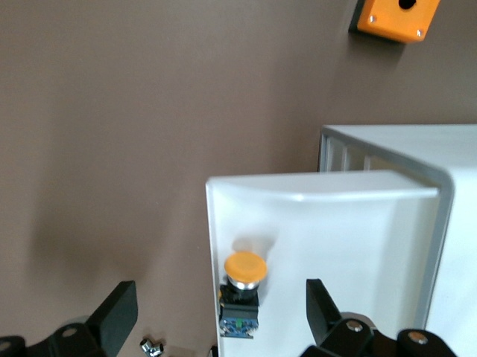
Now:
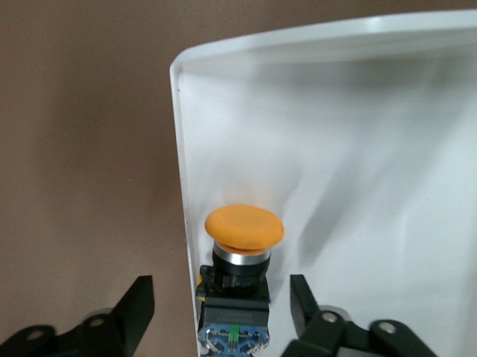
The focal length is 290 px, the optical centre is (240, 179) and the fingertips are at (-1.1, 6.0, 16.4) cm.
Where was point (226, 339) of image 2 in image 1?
[235, 326]
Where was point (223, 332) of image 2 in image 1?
[233, 322]
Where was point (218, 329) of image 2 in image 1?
[230, 321]
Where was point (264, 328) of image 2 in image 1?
[255, 320]
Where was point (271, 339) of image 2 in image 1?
[259, 326]
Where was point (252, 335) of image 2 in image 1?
[248, 324]
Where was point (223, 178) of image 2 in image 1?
[233, 237]
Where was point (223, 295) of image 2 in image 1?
[233, 303]
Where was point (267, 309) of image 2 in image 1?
[257, 310]
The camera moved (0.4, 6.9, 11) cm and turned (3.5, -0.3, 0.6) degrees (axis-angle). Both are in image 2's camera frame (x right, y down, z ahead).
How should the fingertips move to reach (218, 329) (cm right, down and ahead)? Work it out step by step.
Same point in image 1: (230, 321)
Lens distortion: small, but there's too little parallax to triangulate reliably
Estimated depth ≈ 14.5 cm
Right of the camera = (x - centre x) * depth / focal length = (218 - 240) * 14.5 / 290 = -1.1 cm
Down from the camera = (y - centre y) * depth / focal length = (329 - 179) * 14.5 / 290 = 7.5 cm
From the fingertips = (right, down, depth) - fingertips = (-1.1, 7.5, 14.5) - (-1.1, 6.0, 16.4) = (0.0, 1.5, -1.9) cm
Is that point where the fingertips would close? maybe
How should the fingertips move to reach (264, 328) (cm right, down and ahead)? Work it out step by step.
Same point in image 1: (255, 320)
Lens distortion: small, but there's too little parallax to triangulate reliably
Estimated depth ≈ 14.6 cm
Right of the camera = (x - centre x) * depth / focal length = (264 - 240) * 14.6 / 290 = 1.2 cm
Down from the camera = (y - centre y) * depth / focal length = (328 - 179) * 14.6 / 290 = 7.5 cm
From the fingertips = (right, down, depth) - fingertips = (1.2, 7.5, 14.6) - (-1.1, 6.0, 16.4) = (2.3, 1.5, -1.8) cm
Is that point where the fingertips would close? maybe
